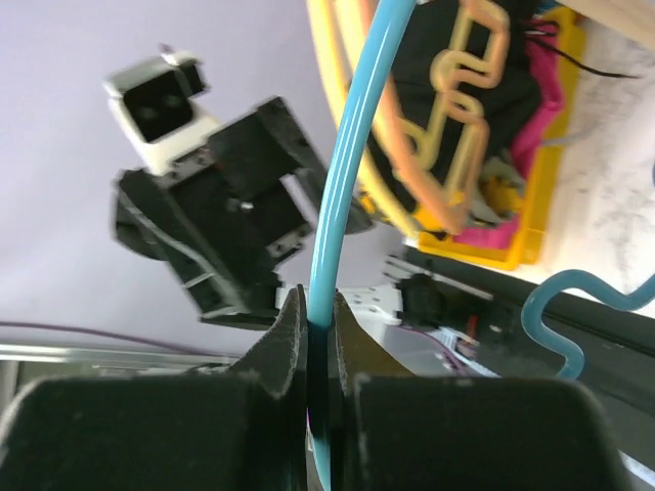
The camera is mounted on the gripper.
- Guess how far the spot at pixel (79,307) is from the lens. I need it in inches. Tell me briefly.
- In this image, the depth of the spot at pixel (79,307) is roughly 30.7 in.
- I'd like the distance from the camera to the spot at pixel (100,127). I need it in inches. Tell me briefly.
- The spot at pixel (100,127) sits 29.2 in from the camera.
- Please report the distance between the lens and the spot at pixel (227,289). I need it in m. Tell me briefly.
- Measured from the camera, the spot at pixel (227,289) is 0.206 m away.
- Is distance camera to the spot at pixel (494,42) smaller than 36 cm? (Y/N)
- N
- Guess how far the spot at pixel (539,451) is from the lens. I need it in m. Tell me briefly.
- From the viewpoint of this photo, the spot at pixel (539,451) is 0.030 m away.
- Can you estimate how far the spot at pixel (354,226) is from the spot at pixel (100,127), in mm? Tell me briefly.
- Between the spot at pixel (100,127) and the spot at pixel (354,226), the distance is 701 mm.
